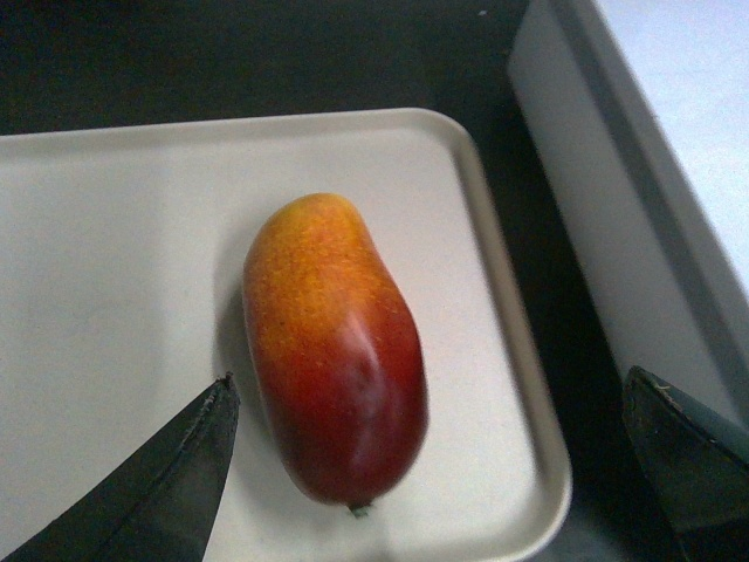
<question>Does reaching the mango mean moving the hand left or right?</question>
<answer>Left, I think.</answer>
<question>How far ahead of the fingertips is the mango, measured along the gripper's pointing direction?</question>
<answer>The mango: 4.7 cm.</answer>
